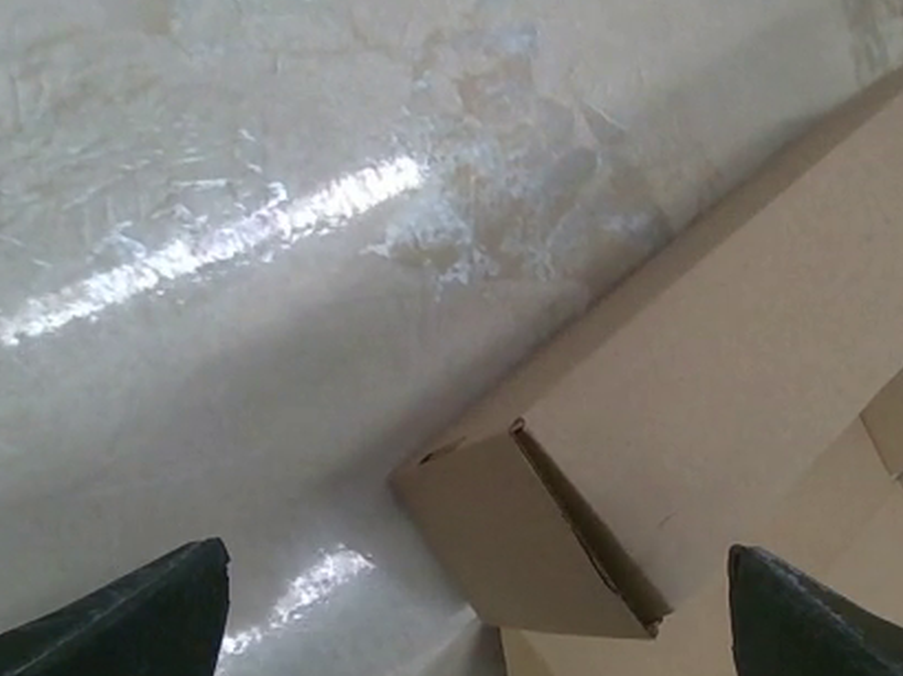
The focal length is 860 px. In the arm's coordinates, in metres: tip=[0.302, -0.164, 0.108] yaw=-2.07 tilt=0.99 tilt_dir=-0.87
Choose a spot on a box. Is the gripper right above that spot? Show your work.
Box: at (754, 393)
Where the gripper would land: (313, 523)
Error right in the image: about 0.067 m
Error up in the image: about 0.032 m
Image right, in the arm's axes = (cos(yaw), sin(yaw)) = (cos(-2.07), sin(-2.07)) = (-0.479, -0.878)
Image up, in the arm's axes = (-sin(yaw), cos(yaw)) = (0.878, -0.479)
Move = error right * image right + error up * image up = 0.067 * (-0.479, -0.878) + 0.032 * (0.878, -0.479) = (-0.004, -0.074) m
Goal = tip + move = (0.302, -0.164) + (-0.004, -0.074) = (0.298, -0.238) m
Distance to move = sqrt((-0.004)^2 + (-0.074)^2) = 0.074 m
Lined up (within 0.02 m)? 0.074 >= 0.02, so no
